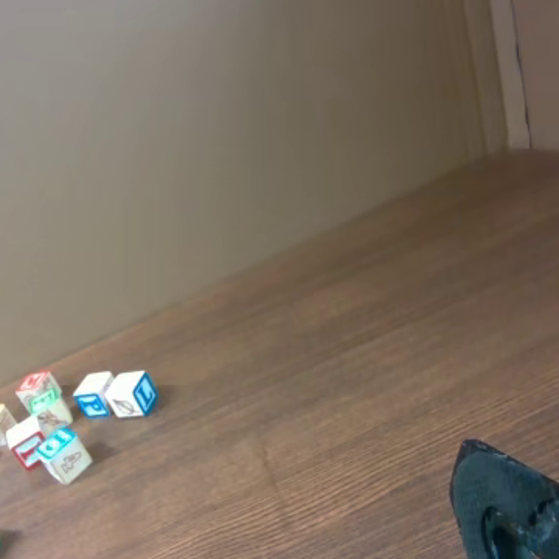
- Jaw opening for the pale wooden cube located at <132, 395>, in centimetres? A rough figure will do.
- 4 centimetres
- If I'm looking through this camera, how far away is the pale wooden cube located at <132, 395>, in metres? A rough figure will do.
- 0.45 metres
